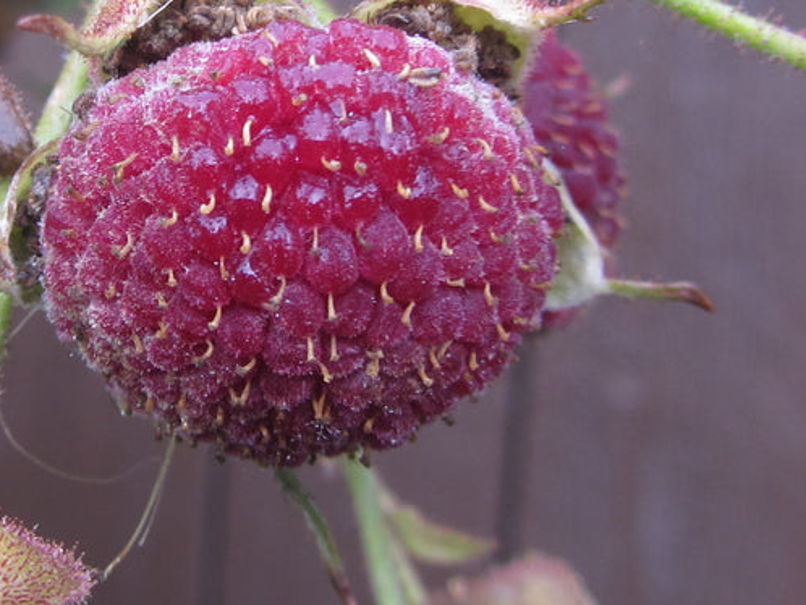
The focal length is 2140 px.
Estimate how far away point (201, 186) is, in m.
0.08
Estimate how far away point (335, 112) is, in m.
0.08
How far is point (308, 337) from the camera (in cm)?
7.7
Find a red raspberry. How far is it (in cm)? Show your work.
Pixel: (301, 236)
Endpoints: (44, 254), (559, 222)
Apparent span = sqrt((559 - 44)**2 + (254 - 222)**2) = 516 px
Real span ~ 1.9 cm
Depth = focal length * real span / apparent span = 2140 * 1.9 / 516 = 7.9 cm
